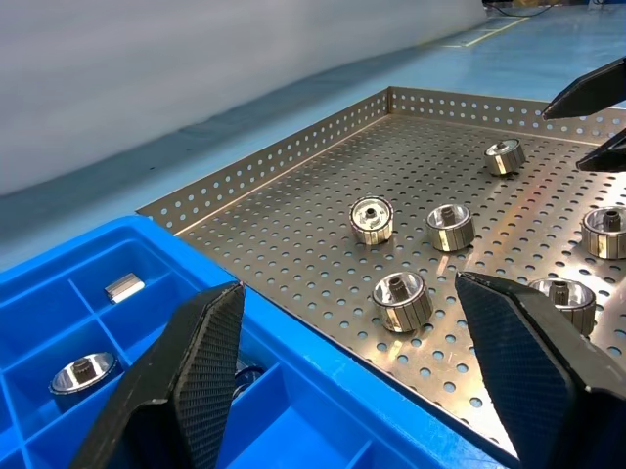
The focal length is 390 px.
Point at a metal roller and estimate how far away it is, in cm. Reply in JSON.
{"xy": [401, 297], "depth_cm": 26.6}
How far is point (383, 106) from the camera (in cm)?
59.6
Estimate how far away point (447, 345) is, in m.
0.240
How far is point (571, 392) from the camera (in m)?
0.060
